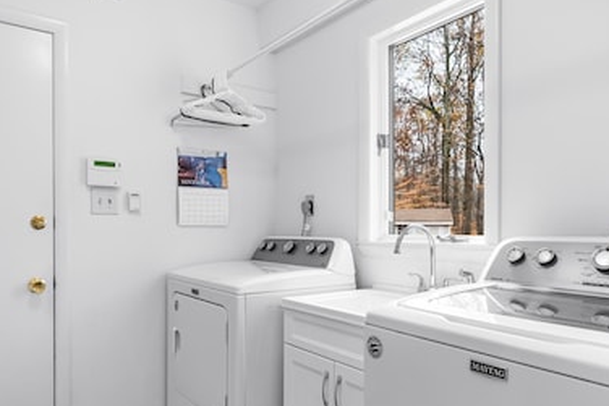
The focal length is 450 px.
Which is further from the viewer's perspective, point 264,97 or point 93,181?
point 264,97

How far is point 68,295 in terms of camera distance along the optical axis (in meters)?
2.07

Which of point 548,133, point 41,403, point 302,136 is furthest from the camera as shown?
point 302,136

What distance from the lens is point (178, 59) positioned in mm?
2568

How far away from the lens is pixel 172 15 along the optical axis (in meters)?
2.58

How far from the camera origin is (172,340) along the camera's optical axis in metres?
2.28

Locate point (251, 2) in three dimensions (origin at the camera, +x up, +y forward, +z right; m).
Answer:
(1.21, 2.87, -0.34)

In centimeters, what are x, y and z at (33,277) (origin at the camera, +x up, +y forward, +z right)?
(-35, 200, -128)

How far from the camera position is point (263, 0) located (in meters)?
2.86

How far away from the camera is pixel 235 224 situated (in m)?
2.69

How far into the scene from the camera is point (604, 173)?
1.50 metres

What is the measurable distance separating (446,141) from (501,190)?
46cm

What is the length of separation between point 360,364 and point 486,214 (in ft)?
2.50

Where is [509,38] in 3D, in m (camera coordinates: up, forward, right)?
(0.58, 1.76, 0.73)

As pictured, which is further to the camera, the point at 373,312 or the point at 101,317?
the point at 101,317

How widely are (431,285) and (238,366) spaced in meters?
0.84

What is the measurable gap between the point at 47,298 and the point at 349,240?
150 cm

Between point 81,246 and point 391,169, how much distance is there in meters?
1.59

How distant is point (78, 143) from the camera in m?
2.17

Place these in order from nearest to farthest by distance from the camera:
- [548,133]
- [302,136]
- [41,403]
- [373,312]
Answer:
[373,312] → [548,133] → [41,403] → [302,136]

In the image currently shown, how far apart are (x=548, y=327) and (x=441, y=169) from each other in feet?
4.12

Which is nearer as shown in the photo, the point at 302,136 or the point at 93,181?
the point at 93,181

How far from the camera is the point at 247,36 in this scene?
9.52 ft
